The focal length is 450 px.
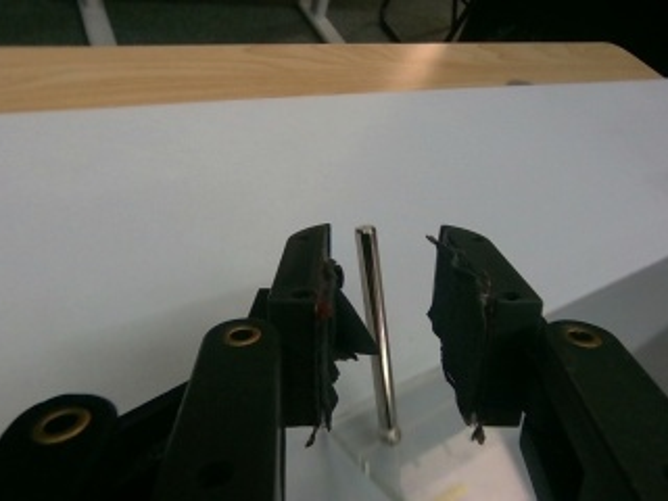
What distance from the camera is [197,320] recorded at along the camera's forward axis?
0.16m

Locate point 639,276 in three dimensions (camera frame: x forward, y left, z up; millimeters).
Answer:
(239, -165, -14)

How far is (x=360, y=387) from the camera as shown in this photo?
0.16 metres

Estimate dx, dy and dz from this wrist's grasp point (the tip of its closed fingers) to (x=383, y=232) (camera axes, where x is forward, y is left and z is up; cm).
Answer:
(10.1, -1.1, 1.0)

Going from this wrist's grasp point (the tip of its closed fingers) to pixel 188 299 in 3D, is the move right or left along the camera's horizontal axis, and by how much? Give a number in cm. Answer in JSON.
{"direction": "left", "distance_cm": 6.5}

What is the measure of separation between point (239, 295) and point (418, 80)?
258 mm

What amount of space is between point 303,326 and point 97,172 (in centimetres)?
15.7

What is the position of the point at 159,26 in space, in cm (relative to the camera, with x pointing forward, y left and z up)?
(145.2, 55.8, 71.9)

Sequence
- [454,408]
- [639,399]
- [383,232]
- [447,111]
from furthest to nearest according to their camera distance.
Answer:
1. [447,111]
2. [383,232]
3. [454,408]
4. [639,399]

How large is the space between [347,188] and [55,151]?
13.0 centimetres

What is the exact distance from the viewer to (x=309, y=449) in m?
0.14

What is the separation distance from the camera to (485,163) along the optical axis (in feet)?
0.88

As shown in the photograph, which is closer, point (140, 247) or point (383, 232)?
point (140, 247)

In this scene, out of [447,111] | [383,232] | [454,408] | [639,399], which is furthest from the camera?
[447,111]

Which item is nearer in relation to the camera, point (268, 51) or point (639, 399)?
point (639, 399)

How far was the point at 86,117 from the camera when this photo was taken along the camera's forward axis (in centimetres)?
21.2

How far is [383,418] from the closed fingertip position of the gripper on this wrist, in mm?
67

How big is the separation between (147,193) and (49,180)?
37mm

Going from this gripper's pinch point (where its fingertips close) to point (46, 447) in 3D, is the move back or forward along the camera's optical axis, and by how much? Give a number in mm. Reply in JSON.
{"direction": "back", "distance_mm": 57}

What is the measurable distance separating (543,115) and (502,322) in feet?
1.00

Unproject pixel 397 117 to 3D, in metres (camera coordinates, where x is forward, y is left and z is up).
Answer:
(0.277, -0.039, 0.081)

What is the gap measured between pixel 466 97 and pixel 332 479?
269 mm

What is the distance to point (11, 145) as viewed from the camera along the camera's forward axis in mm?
191

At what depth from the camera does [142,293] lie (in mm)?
164

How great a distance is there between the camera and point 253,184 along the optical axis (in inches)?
8.34

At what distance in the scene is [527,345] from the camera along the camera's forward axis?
7.6cm

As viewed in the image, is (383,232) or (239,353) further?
(383,232)
